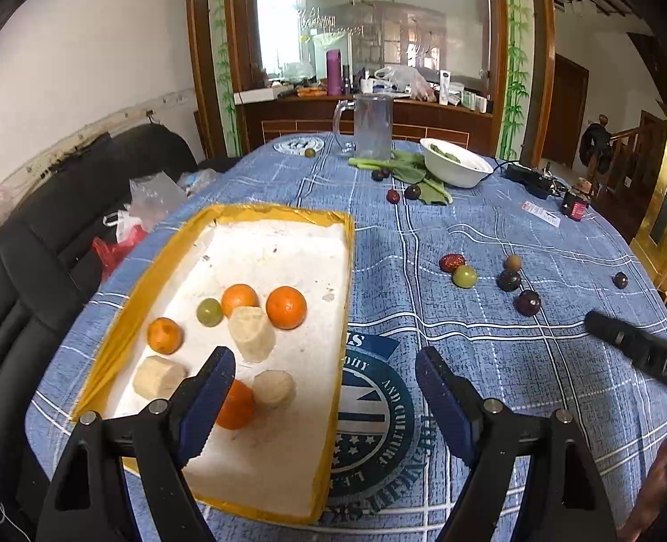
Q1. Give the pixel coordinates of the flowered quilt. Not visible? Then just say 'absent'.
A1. absent

Q2. How much is the distance from the spot at (x=331, y=301) to the spot at (x=358, y=255)? Use centimetres.
A2. roughly 7.7 cm

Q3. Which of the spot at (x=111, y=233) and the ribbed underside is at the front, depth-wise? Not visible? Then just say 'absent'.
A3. absent

